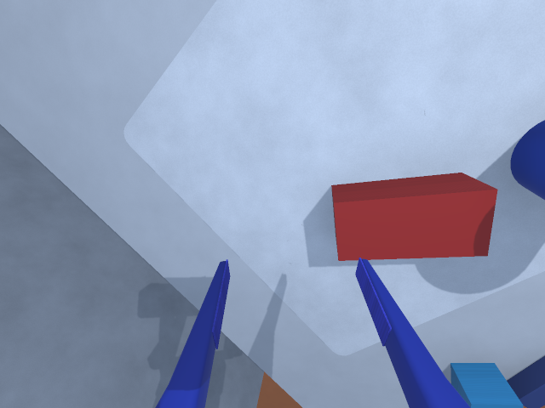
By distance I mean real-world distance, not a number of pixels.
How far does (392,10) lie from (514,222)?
167 mm

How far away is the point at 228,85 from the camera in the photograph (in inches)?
7.10

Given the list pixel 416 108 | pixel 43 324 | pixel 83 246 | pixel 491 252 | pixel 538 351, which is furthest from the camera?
pixel 83 246

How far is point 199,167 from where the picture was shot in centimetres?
20.8

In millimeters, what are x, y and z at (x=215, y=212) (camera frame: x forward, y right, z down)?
(220, -50, 7)

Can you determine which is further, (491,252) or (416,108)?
(491,252)

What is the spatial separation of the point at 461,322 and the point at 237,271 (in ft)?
0.665

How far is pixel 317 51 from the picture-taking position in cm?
16.3

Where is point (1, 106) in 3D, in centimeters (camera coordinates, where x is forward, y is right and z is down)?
(22.1, -24.0, -8.6)

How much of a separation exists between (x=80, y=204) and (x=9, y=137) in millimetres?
156

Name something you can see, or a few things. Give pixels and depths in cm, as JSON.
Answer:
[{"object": "block", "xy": [414, 218], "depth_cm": 15.2}]

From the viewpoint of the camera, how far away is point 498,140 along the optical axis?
0.163 meters

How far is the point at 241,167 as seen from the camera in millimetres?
201

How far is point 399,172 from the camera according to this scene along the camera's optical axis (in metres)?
0.181

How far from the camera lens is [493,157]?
16.7cm

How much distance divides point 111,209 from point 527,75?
331mm

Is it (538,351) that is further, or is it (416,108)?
(538,351)

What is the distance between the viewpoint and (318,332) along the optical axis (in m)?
0.249
